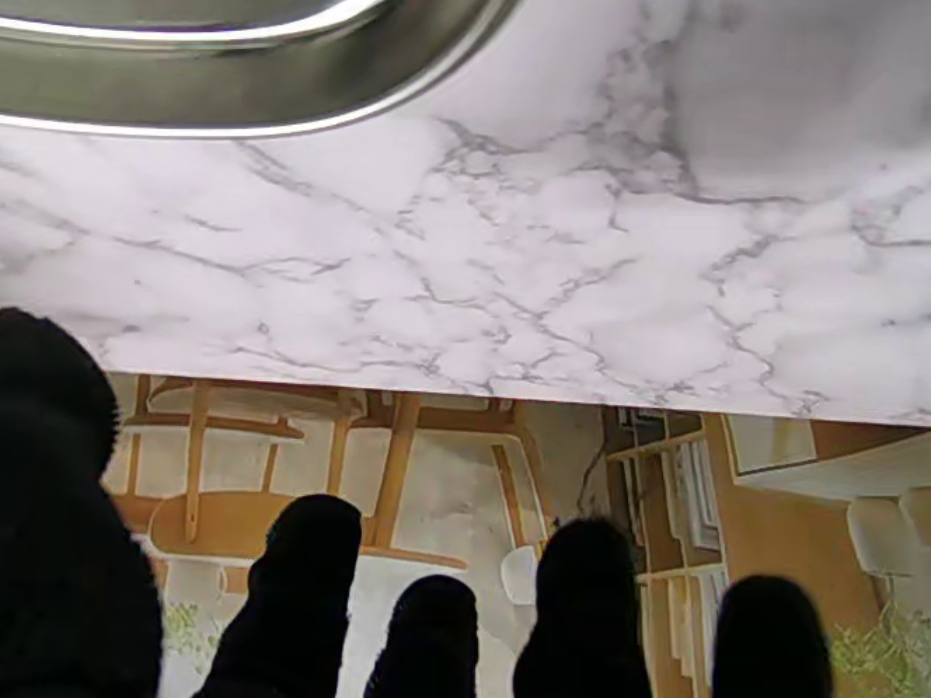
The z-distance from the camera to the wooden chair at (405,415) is 69 centimeters.
